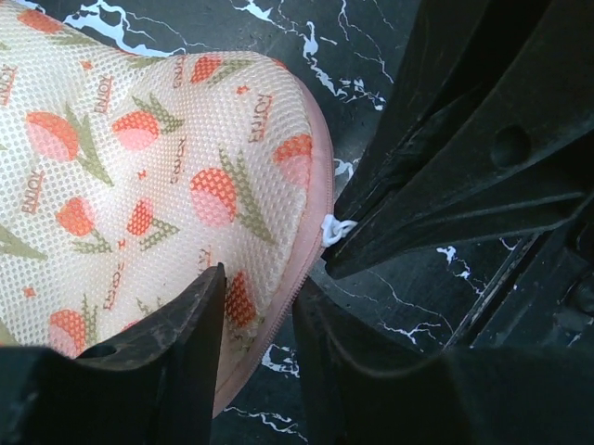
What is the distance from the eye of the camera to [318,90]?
0.260 metres

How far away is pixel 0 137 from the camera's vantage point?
0.180m

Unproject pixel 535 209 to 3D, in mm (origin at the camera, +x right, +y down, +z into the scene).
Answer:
(75, -4, 132)

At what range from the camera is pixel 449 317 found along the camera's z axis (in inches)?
11.54

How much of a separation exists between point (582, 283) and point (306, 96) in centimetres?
27.8

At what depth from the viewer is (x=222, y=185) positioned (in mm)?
152

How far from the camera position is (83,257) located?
19.3 centimetres

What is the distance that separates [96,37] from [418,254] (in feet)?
0.815

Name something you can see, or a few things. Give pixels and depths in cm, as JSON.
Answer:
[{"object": "bag", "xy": [108, 167], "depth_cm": 19.9}]

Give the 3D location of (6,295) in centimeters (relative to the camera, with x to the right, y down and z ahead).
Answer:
(-14.6, 3.6, 18.7)

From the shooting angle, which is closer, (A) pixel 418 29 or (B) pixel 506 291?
(A) pixel 418 29

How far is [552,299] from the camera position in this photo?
309 mm

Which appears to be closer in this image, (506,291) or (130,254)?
(130,254)

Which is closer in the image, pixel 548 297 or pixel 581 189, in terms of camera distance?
pixel 581 189

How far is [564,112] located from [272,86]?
9.8 cm

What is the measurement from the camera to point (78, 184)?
7.73 inches

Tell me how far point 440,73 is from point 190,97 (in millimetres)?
114

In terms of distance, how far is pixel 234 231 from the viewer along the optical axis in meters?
0.146
